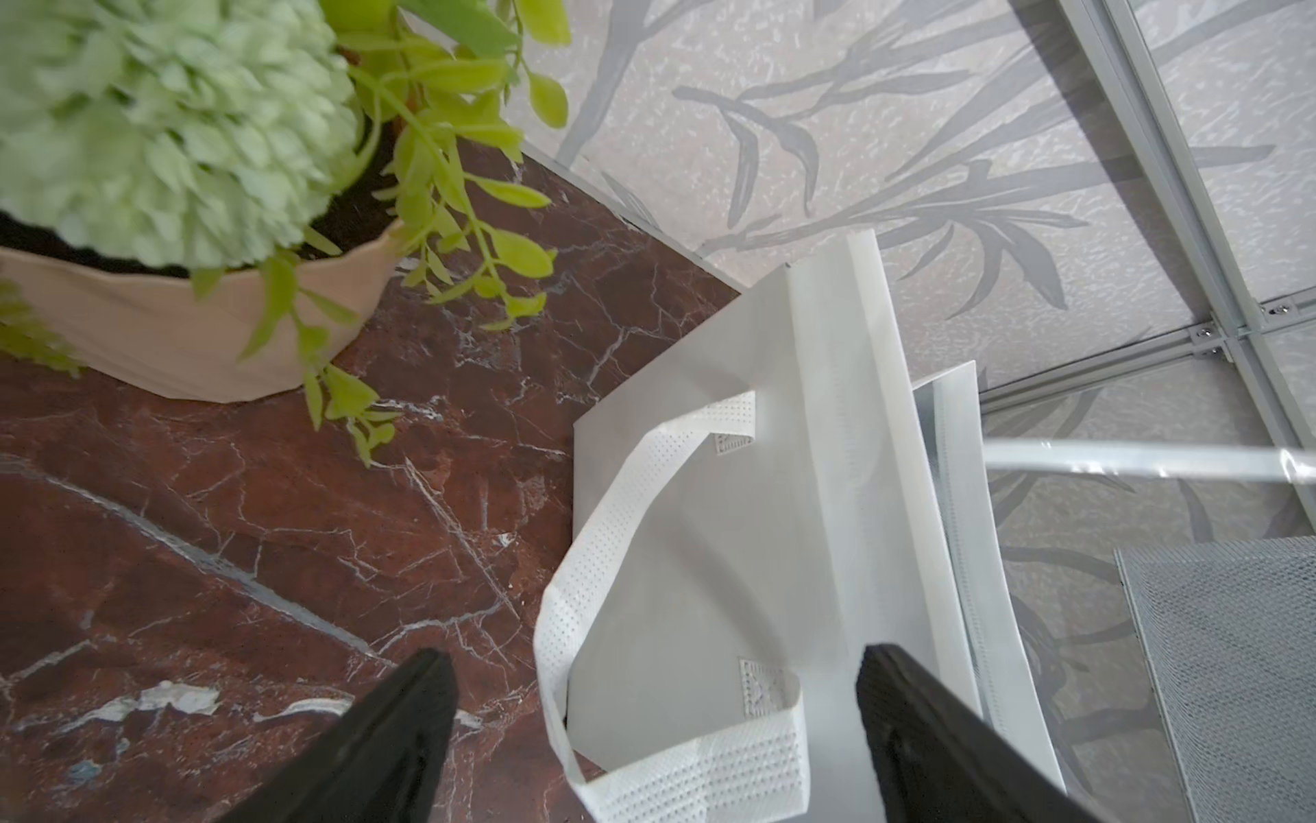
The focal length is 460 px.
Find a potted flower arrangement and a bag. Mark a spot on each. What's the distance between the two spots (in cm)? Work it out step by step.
Potted flower arrangement: at (230, 144), depth ~ 8.0 cm
Bag: at (761, 553), depth ~ 20.9 cm
Gap in the image plane ~ 16.0 cm
Depth gap = 20.9 - 8.0 = 12.9 cm
Straight-line distance = sqrt(gap in the image plane**2 + depth gap**2) = sqrt(16.0**2 + 12.9**2) = 20.6 cm
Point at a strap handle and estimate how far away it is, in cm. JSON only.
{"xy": [733, 776], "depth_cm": 15.4}
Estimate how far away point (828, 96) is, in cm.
44.7
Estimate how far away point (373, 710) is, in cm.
7.5
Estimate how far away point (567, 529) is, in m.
0.392
